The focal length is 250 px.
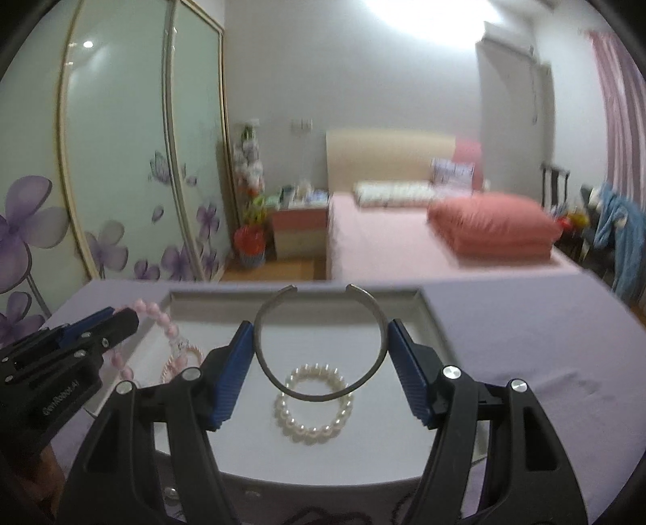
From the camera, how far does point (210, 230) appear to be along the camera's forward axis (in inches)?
66.64

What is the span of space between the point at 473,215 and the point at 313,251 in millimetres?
1267

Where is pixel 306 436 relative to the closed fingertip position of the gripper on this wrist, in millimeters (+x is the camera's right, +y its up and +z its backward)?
(-13, -97, -28)

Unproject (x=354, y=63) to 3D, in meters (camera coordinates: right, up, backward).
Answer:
(0.265, 1.669, -1.563)

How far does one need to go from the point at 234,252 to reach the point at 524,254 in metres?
2.131

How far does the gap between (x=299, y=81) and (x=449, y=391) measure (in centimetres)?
223.3

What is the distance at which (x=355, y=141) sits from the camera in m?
1.825

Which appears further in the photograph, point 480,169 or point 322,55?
point 480,169

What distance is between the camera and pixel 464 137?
1.771 m

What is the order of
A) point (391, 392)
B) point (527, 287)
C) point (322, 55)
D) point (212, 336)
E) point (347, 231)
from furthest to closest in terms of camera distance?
point (322, 55) > point (347, 231) > point (527, 287) > point (212, 336) > point (391, 392)

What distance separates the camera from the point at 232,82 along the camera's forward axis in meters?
1.636

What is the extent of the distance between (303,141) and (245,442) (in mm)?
2093

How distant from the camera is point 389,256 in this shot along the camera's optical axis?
105.2cm

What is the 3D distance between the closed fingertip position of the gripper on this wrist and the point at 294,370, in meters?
0.110

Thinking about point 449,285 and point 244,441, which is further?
point 449,285

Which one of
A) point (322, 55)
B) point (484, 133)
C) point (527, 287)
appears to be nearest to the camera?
point (527, 287)

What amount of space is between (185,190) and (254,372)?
4.837 ft

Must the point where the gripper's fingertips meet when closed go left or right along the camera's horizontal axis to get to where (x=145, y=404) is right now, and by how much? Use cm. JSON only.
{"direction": "left", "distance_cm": 6.0}

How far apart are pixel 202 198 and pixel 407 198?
1.429 meters

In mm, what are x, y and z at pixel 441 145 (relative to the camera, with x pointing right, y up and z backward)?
(1016, 1007, -1773)

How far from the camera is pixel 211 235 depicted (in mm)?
1703

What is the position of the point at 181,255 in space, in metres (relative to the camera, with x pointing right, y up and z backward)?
(-0.860, 0.047, -1.347)

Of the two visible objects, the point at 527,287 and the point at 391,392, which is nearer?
the point at 391,392

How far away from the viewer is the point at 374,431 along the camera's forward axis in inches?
6.22

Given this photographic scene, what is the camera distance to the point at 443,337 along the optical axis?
0.661ft

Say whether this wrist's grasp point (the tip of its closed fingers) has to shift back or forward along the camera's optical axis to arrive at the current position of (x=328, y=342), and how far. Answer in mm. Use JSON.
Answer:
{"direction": "forward", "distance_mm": 122}

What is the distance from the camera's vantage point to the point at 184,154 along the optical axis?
127.8 centimetres
